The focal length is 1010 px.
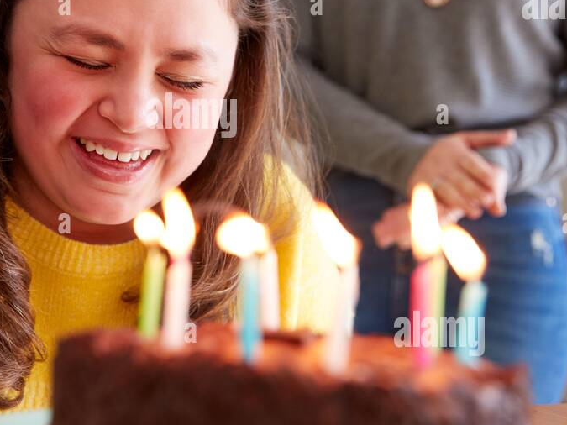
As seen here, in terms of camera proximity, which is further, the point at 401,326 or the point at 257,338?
the point at 401,326

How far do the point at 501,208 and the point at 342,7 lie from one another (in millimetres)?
398

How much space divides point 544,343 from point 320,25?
503 mm

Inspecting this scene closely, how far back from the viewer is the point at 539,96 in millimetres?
1356

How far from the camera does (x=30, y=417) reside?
22.4 inches

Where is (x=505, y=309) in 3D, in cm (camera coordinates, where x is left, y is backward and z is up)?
(-27, -126, -12)

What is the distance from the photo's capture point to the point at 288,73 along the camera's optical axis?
120 centimetres

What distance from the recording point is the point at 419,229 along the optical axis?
0.54 meters

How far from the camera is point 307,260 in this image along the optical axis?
40.6 inches

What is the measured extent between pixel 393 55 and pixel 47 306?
2.05 feet

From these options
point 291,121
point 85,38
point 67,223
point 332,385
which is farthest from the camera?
point 291,121

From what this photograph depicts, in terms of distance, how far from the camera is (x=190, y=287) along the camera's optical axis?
2.96ft

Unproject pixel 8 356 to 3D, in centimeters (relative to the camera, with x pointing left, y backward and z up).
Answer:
(22, -80, -12)

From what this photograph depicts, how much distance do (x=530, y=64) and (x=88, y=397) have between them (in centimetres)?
99

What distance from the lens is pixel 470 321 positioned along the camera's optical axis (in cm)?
45

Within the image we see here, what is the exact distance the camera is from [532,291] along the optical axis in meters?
1.26

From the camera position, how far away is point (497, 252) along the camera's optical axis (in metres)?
1.27

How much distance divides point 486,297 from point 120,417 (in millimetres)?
861

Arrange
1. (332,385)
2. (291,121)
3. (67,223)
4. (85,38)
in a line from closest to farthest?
(332,385) → (85,38) → (67,223) → (291,121)

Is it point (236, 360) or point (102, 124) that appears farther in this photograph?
point (102, 124)

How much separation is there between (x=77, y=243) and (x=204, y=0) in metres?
0.24

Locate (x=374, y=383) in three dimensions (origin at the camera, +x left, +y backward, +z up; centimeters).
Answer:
(-4, -43, -7)
